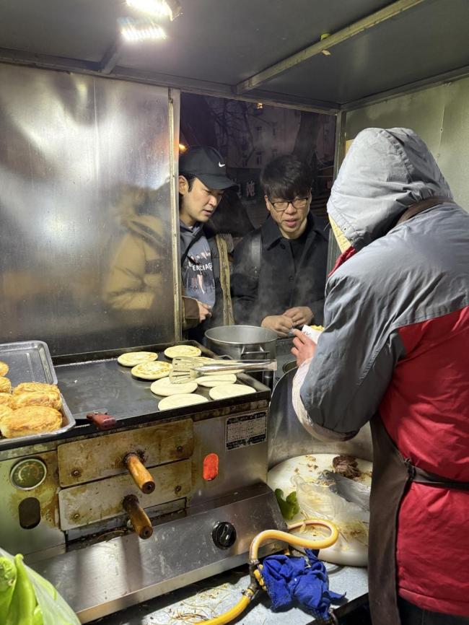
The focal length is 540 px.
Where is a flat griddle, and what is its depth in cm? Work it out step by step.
Pixel: (125, 388)
Opposite edges: (58, 379), (268, 395)
Apparent span = √((268 - 58)² + (395 - 379)²) = 211 px
Physical span ≈ 57.8 cm
Distance from the camera = focal length × physical span / apparent span = 540 × 57.8 / 211 = 147.9 cm
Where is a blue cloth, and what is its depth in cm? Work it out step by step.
Pixel: (299, 583)
Opposite edges: (263, 564), (337, 601)
Apparent span = √((337 - 263)² + (601 - 564)²) = 83 px
Physical span ≈ 19.0 cm
Distance from the camera = focal length × physical span / apparent span = 540 × 19.0 / 83 = 123.6 cm
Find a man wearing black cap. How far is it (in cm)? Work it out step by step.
Pixel: (202, 241)
Opposite edges: (199, 146), (202, 339)
Apparent span = √((202 - 199)² + (339 - 146)²) = 193 px
Physical span ≈ 78.4 cm
Distance from the camera = focal length × physical span / apparent span = 540 × 78.4 / 193 = 219.4 cm
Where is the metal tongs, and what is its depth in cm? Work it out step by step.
Pixel: (216, 366)
Opposite edges: (169, 372), (276, 364)
Apparent span = √((276 - 169)² + (372 - 364)²) = 107 px
Physical span ≈ 29.8 cm
Distance from the camera = focal length × physical span / apparent span = 540 × 29.8 / 107 = 150.4 cm
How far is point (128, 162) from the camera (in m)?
1.767
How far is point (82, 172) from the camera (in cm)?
169.5
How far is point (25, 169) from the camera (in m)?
1.610
